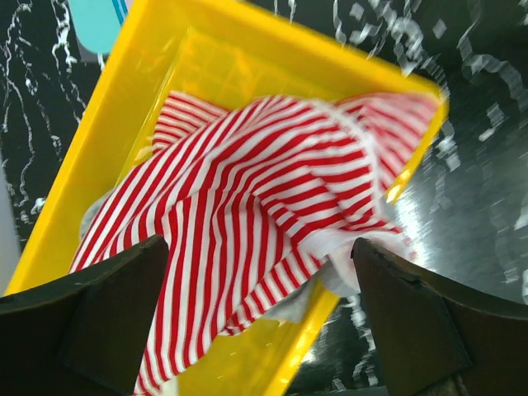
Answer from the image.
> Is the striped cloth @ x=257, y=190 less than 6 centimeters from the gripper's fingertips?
Yes
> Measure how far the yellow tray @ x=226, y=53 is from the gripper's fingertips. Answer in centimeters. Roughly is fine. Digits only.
22
